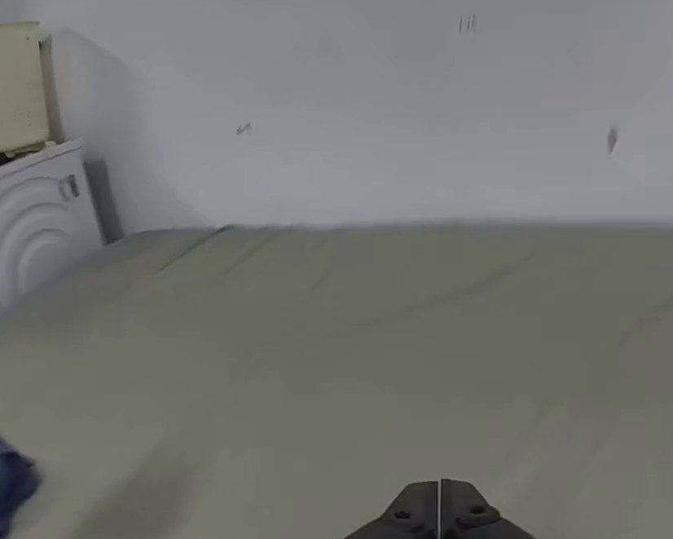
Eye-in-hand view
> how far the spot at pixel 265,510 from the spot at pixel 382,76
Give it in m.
About 1.009 m apart.
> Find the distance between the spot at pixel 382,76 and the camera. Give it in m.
Its depth is about 1.098 m.
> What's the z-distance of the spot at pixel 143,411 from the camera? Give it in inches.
I'd say 22.6 in.
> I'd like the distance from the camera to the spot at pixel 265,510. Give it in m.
Its depth is about 0.406 m.
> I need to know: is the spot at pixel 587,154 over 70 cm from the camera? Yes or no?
yes
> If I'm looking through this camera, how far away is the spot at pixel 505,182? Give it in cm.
It's roughly 108.3 cm from the lens.
